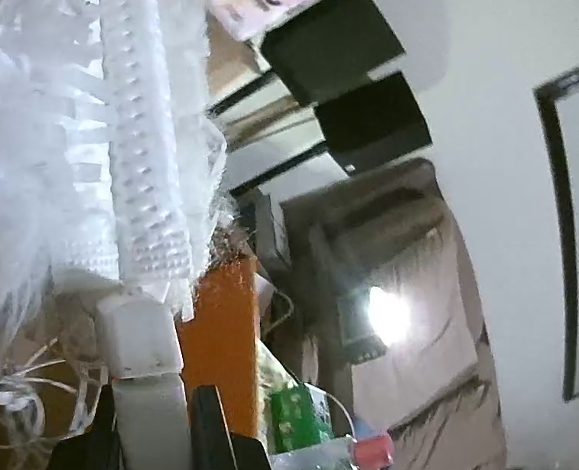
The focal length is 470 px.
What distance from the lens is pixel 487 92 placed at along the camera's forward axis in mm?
1158

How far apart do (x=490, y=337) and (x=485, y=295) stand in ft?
0.771

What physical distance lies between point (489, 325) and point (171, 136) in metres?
1.782

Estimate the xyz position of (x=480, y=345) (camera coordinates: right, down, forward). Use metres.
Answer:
(0.681, 0.353, 1.516)

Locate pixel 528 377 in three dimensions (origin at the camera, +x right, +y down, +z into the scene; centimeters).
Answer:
(113.4, 59.0, 190.4)

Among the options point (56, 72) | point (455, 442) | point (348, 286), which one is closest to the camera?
point (56, 72)

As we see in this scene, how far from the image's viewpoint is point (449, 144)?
1.235 m

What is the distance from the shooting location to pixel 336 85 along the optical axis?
806mm

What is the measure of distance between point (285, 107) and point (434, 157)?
1.430 feet

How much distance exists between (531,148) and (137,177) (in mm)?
1417

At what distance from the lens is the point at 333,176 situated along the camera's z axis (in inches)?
50.33

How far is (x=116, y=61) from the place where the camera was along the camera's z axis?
8.9 cm

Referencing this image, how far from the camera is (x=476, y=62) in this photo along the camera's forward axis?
110.7 centimetres

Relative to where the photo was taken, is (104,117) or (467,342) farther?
(467,342)

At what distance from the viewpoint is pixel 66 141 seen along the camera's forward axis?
0.293 feet

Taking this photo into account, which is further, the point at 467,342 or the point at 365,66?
the point at 467,342

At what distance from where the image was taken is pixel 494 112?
1.190 meters

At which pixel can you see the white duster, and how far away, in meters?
(69, 95), 0.086 meters

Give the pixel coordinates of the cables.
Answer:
(1, 401)
